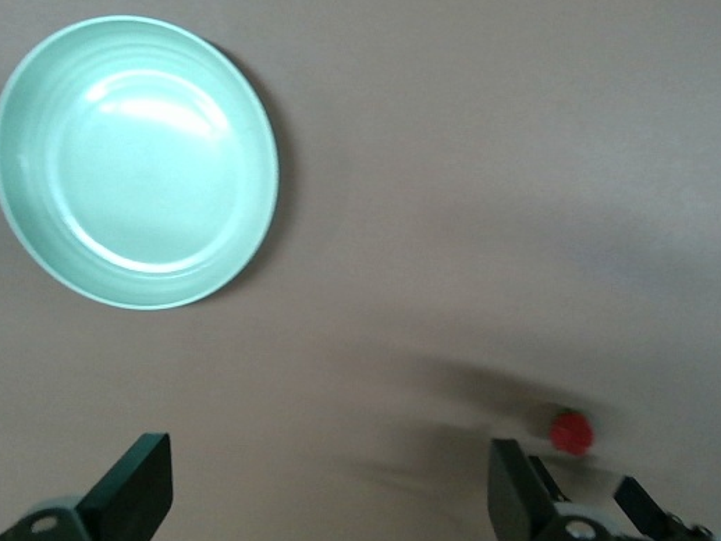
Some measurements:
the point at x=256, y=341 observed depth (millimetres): 415
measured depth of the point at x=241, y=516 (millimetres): 451
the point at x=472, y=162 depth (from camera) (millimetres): 377
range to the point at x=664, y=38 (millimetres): 352
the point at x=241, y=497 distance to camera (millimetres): 446
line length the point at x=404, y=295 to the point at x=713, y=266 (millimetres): 224
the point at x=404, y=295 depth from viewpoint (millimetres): 400
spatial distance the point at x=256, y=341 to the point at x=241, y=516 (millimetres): 157
